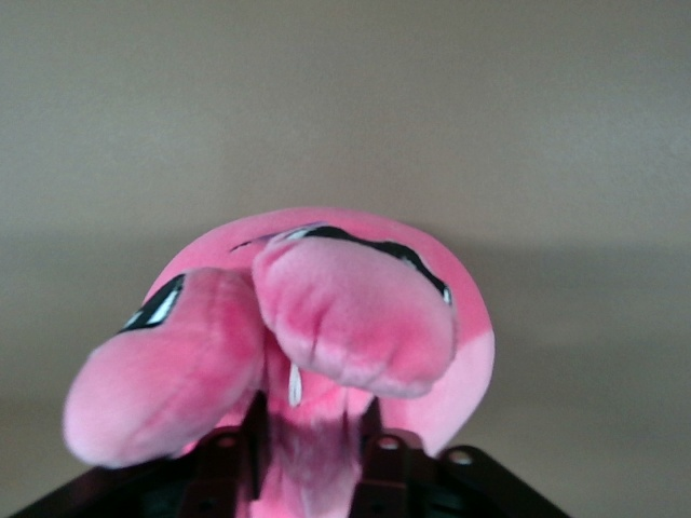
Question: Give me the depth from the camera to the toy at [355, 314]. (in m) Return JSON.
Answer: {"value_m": 0.108}

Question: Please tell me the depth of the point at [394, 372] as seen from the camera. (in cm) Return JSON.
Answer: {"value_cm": 10.6}

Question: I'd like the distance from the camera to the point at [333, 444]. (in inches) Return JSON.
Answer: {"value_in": 5.8}

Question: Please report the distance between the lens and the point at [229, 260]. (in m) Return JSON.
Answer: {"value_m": 0.188}

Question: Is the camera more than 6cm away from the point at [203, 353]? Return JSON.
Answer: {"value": true}

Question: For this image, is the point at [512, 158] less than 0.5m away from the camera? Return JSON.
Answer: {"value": true}

